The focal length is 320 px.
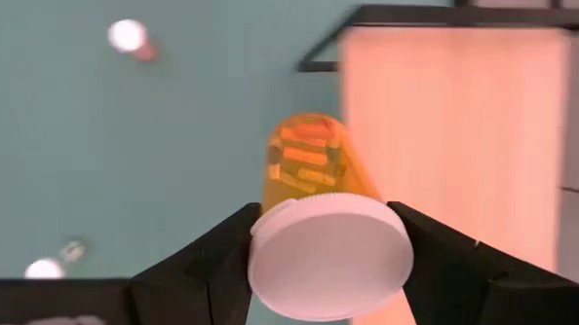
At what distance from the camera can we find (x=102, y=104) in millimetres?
334

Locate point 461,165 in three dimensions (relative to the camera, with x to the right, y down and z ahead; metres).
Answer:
(0.139, 0.003, 0.251)

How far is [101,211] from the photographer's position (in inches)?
13.57

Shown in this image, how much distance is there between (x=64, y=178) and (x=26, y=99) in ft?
0.29

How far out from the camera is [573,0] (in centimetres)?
42.4

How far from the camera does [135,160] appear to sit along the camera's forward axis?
0.35 m

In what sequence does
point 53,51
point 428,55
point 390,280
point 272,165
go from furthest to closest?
point 53,51
point 428,55
point 272,165
point 390,280

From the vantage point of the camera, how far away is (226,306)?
0.07 metres

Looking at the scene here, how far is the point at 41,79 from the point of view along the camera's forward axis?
0.32 meters

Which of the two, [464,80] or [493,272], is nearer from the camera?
[493,272]

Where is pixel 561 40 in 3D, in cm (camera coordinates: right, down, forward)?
(22.4, -10.1, 25.4)

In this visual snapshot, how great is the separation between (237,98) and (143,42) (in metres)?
0.11

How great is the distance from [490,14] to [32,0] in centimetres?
40.9

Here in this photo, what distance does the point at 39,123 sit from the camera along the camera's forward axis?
1.066 feet

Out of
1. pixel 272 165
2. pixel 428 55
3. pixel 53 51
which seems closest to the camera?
pixel 272 165

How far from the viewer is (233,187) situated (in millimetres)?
368

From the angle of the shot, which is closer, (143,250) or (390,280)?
(390,280)

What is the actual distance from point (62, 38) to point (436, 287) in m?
0.40

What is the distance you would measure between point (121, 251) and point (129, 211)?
4.6cm

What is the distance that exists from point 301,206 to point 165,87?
1.022 ft

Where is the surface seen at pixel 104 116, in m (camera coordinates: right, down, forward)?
(-0.197, -0.049, 0.335)

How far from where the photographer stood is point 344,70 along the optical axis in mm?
226

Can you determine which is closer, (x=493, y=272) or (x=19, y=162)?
(x=493, y=272)
